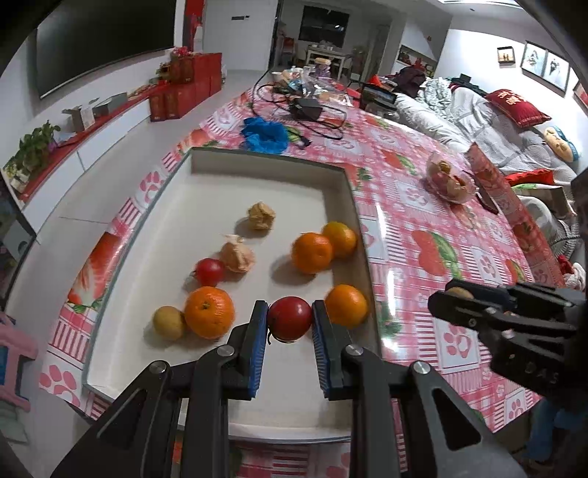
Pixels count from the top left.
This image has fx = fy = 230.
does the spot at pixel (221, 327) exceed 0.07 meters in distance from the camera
Yep.

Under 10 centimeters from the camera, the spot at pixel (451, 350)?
Nope.

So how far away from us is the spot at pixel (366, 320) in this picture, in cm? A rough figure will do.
The camera is 17 centimeters from the spot at pixel (366, 320).

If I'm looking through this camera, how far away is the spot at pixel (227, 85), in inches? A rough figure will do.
About 98 inches from the camera.

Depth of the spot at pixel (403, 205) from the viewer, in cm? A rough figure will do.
That's 31 centimeters.

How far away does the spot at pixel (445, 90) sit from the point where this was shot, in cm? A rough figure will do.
Somewhere near 159 centimeters.

